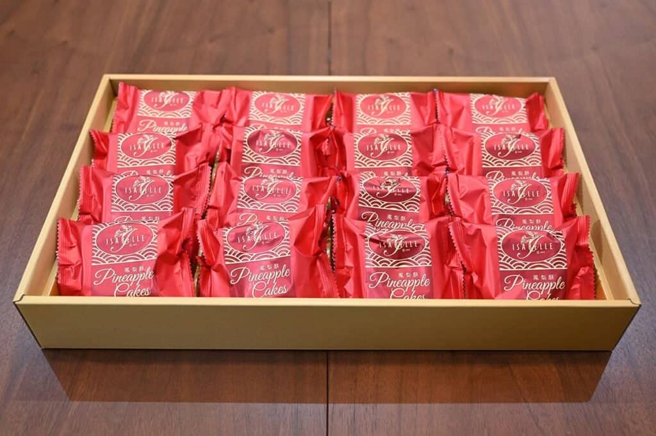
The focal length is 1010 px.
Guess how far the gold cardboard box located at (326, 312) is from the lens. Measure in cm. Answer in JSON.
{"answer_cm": 55.6}
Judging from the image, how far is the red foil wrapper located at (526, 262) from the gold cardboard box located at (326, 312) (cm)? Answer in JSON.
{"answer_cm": 12.6}
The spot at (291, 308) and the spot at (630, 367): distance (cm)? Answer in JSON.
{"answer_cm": 20.2}
